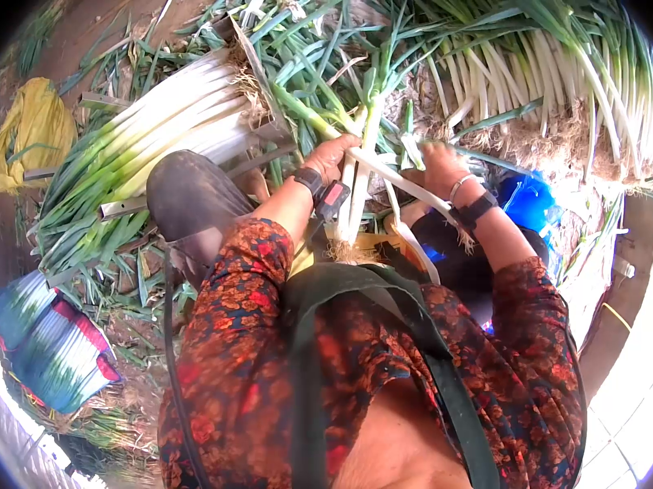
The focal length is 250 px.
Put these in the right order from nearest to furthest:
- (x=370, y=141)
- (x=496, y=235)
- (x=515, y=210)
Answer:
1. (x=496, y=235)
2. (x=370, y=141)
3. (x=515, y=210)

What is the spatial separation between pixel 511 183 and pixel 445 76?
0.40 metres

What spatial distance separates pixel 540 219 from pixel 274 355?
885 millimetres

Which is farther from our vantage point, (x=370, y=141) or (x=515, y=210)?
(x=515, y=210)

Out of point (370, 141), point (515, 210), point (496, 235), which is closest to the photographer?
point (496, 235)

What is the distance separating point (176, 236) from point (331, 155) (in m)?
0.28

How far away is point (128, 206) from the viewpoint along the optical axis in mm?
390

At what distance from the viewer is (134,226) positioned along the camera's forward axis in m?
0.50

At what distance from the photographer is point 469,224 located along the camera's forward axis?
0.33 metres

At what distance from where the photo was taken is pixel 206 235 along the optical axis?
0.32 m

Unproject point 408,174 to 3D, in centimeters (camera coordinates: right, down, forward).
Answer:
(14.3, -12.3, 41.0)

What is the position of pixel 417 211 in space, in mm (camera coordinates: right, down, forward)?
(247, -91, 647)

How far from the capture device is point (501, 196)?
2.145ft

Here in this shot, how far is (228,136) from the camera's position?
1.267 feet

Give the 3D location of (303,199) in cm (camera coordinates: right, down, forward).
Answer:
(-3.5, -7.0, 38.0)

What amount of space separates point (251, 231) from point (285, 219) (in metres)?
0.06

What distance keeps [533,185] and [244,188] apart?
85.9cm

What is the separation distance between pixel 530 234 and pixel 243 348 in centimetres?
48.0

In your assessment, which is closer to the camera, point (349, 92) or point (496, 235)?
point (496, 235)

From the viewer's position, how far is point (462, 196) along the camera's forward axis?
0.33 m

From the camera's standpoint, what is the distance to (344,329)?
0.20 meters

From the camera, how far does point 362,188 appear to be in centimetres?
45.1
